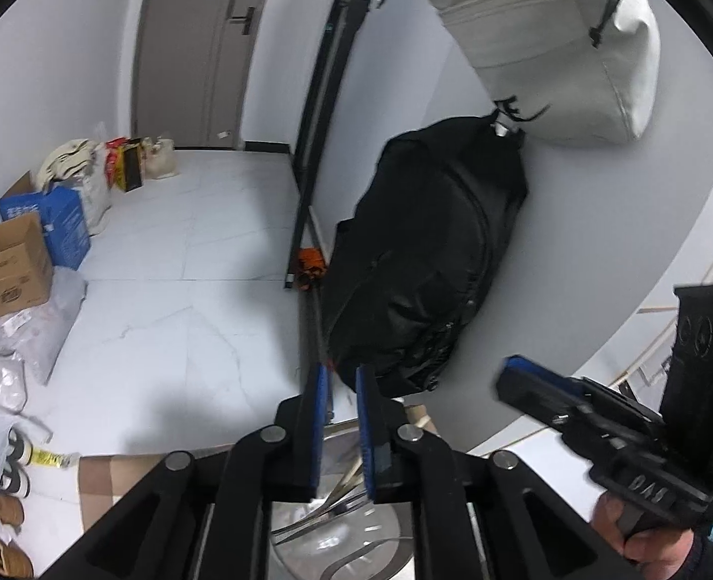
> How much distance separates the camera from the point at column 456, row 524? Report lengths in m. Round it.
0.05 meters
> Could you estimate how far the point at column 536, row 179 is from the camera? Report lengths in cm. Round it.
33 centimeters
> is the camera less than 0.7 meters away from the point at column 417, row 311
yes
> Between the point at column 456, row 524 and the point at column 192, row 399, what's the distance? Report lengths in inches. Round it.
33 inches
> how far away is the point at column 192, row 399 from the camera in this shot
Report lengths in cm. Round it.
70 centimeters
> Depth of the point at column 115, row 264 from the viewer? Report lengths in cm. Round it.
93 centimeters
